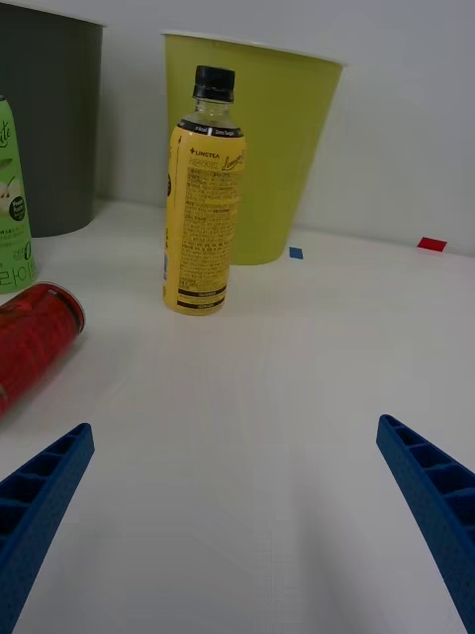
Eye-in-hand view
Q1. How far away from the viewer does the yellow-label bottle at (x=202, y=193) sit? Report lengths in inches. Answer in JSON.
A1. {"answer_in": 12.1}

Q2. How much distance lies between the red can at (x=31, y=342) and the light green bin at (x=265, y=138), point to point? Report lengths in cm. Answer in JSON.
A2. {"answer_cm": 29.5}

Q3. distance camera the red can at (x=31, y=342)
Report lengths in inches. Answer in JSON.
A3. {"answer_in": 9.8}

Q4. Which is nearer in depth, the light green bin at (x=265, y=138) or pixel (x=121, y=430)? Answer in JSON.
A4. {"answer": "pixel (x=121, y=430)"}

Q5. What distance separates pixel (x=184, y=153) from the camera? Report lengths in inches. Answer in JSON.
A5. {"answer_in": 11.6}

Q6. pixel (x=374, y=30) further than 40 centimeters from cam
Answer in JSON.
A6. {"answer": true}

